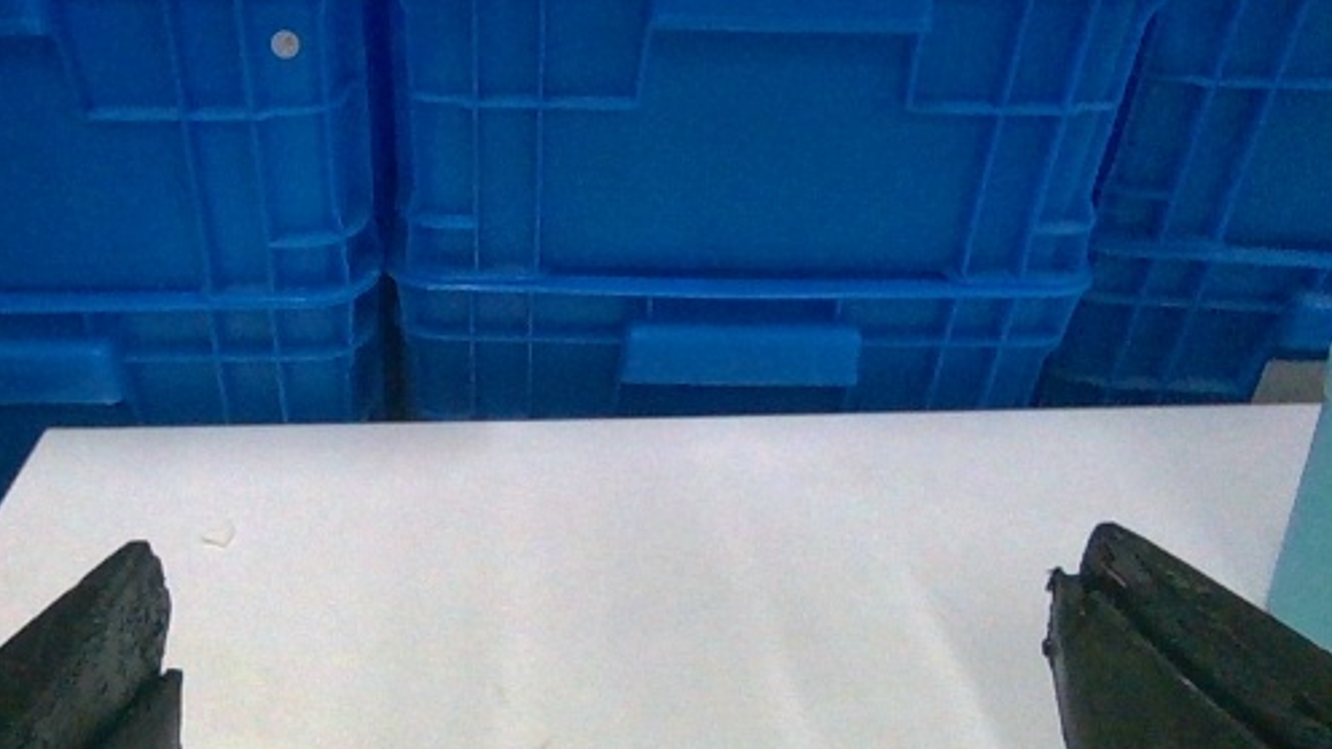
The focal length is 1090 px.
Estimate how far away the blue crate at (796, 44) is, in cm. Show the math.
Real span ~ 29.8 cm
Endpoints: (398, 44), (1137, 44)
Apparent span = 1137 - 398 = 739 px
Depth = focal length * real span / apparent span = 1090 * 29.8 / 739 = 44.0 cm
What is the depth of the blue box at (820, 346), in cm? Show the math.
Real span ~ 29.9 cm
Endpoints: (406, 346), (1051, 346)
Apparent span = 1051 - 406 = 645 px
Depth = focal length * real span / apparent span = 1090 * 29.9 / 645 = 50.5 cm
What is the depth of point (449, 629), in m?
0.374
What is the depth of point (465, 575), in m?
0.397
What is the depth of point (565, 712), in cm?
34.2
